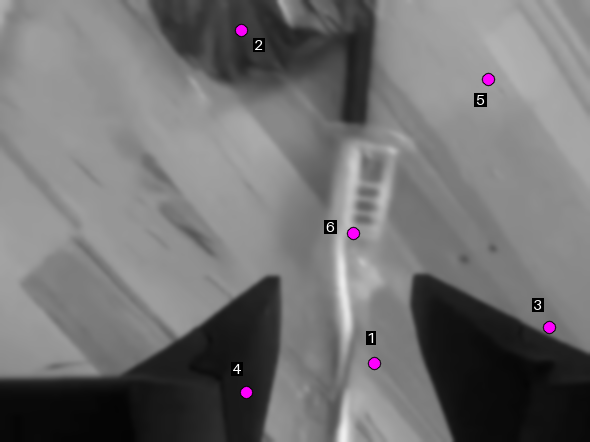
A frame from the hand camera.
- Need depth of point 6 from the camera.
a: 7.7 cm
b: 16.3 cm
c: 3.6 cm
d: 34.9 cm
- b
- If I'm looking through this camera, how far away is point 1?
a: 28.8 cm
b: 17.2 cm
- b
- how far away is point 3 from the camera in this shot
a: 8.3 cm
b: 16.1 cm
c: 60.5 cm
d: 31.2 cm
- b
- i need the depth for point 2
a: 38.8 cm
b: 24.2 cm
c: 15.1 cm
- c
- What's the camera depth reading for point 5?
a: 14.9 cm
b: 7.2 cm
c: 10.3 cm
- a
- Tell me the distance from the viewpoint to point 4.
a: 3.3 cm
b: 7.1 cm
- b
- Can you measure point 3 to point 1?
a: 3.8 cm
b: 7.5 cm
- b
